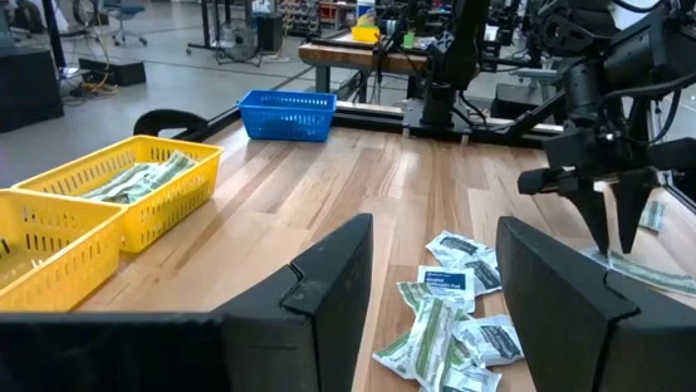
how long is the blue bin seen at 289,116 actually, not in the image Approx. 0.143 m.
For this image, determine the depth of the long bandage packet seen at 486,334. Approx. 0.316 m.
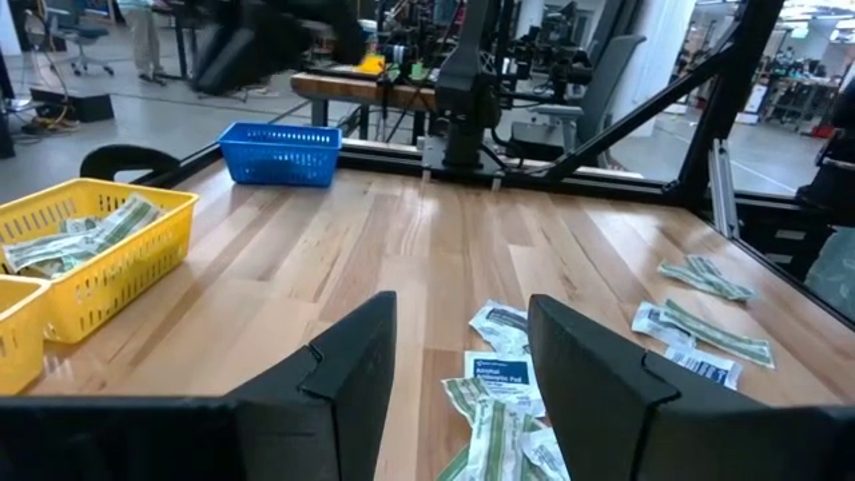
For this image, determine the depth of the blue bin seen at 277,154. Approx. 0.559 m.
